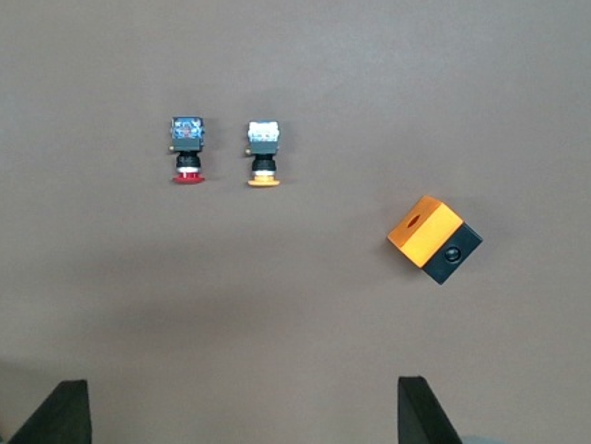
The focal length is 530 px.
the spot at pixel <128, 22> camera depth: 61.5 cm.
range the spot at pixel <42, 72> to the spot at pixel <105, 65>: 7.8 cm.
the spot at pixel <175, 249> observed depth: 66.6 cm.
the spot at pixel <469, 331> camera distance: 69.7 cm.
